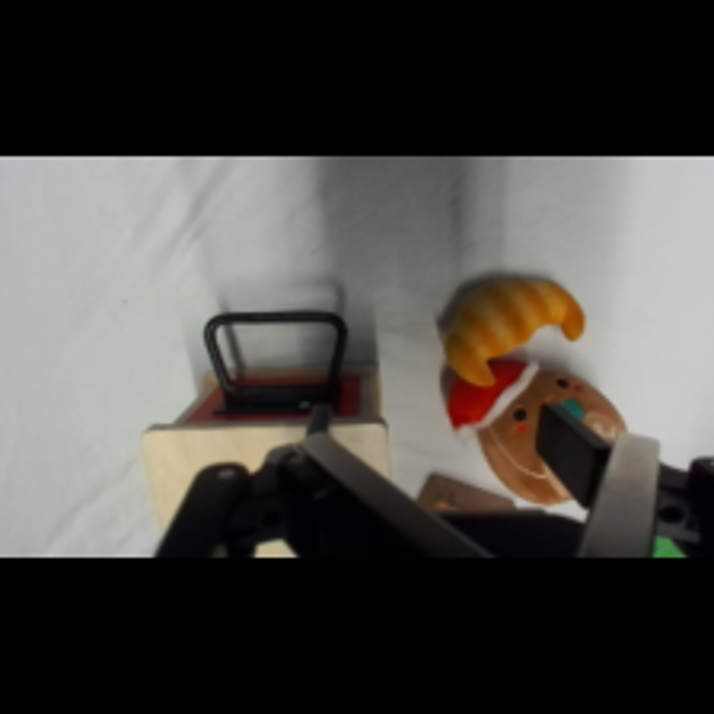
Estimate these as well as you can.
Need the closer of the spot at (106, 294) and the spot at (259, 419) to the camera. The spot at (259, 419)
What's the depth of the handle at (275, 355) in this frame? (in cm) Around 33.5 centimetres
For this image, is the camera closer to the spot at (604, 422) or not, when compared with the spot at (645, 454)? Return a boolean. False
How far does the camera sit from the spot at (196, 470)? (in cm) Around 24.7 centimetres
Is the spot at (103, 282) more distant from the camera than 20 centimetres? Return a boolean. True
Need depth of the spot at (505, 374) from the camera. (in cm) Around 29.8 centimetres
